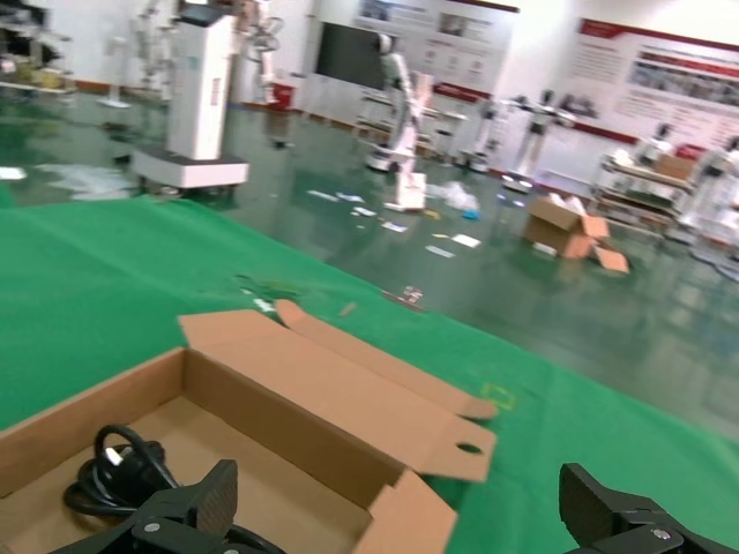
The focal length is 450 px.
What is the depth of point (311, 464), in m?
0.377
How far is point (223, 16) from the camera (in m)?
2.458
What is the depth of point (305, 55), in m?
5.717
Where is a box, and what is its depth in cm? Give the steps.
Location: (329, 441)
Edge pixels: (10, 428), (483, 428)
Span in pixels = 483 - 10 = 473 px
Actual span ≈ 39.6 cm
Distance = focal length * actual span / span in pixels = 450 * 39.6 / 473 = 37.7 cm
